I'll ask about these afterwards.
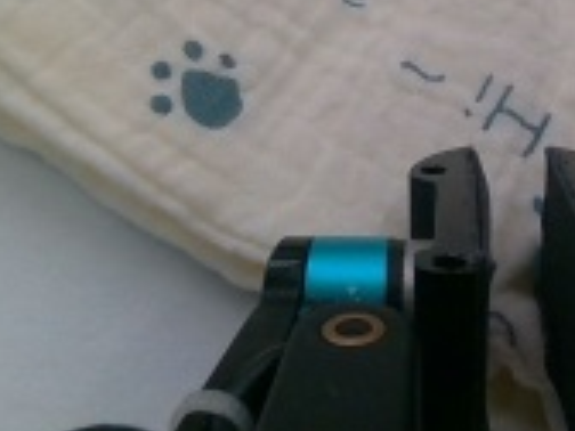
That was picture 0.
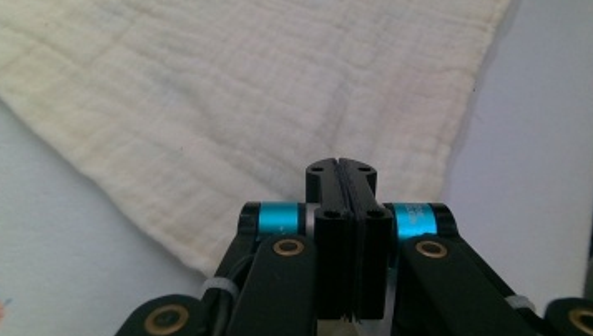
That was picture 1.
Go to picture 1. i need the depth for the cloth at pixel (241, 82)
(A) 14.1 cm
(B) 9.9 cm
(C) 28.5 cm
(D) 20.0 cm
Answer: A
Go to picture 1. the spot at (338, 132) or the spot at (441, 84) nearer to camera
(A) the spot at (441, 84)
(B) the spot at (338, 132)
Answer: B
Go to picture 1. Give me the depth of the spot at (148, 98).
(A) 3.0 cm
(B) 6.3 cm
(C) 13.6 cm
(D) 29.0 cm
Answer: C
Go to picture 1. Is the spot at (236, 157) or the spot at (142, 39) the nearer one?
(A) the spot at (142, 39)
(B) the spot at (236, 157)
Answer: B
